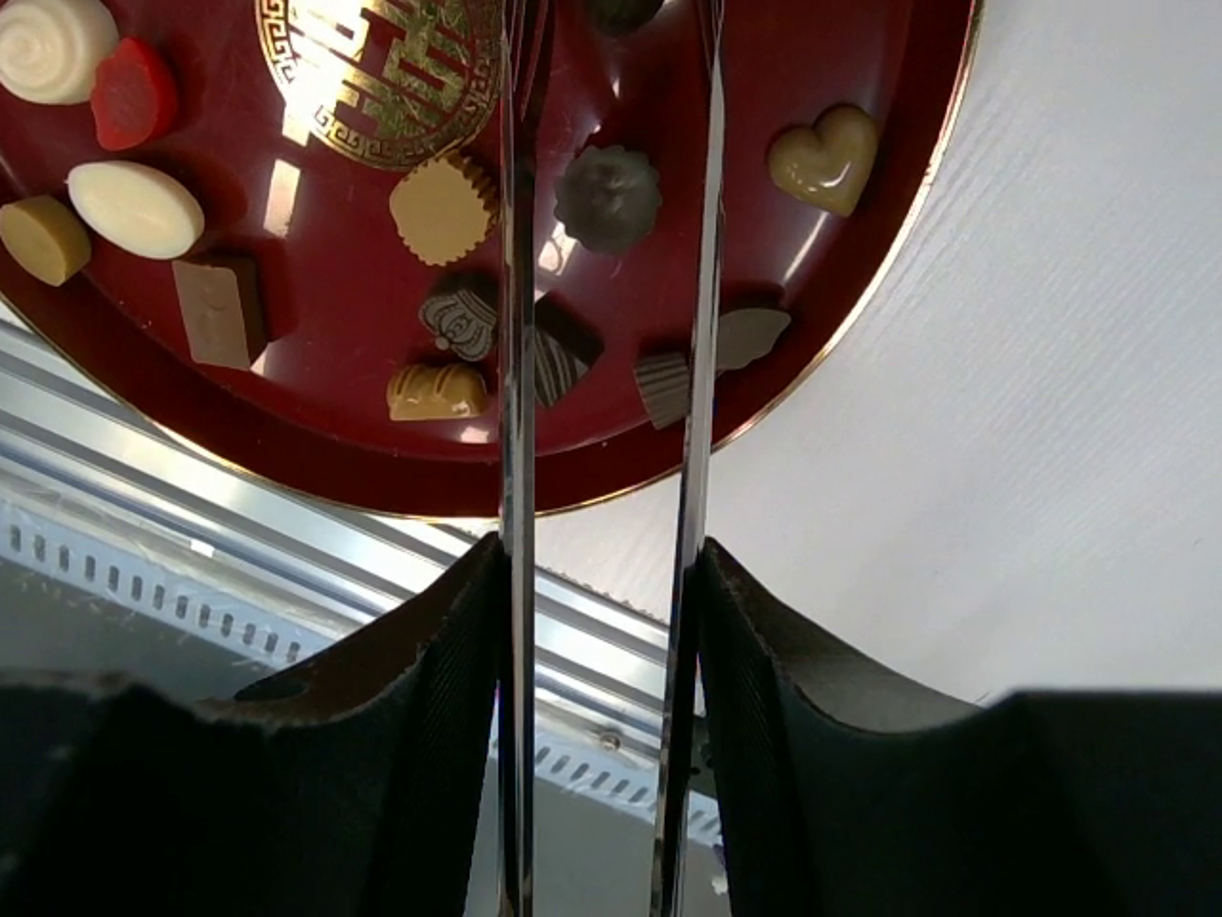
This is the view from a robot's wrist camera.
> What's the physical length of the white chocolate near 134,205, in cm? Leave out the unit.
4.0
